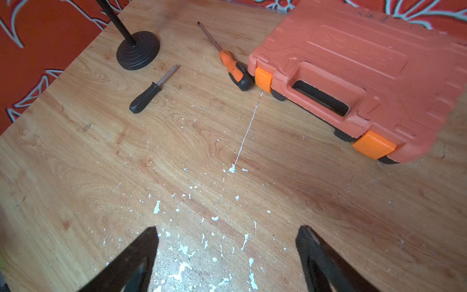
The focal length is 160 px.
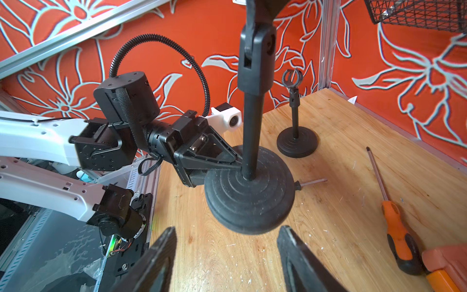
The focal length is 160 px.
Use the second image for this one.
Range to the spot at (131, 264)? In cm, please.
40.2
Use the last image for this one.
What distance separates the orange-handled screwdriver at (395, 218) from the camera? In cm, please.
29.4
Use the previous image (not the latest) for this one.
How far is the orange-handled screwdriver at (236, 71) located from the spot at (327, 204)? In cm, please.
25.6
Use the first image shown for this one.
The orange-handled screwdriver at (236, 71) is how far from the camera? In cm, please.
31.0
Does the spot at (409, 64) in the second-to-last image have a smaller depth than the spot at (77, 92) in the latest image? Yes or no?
Yes
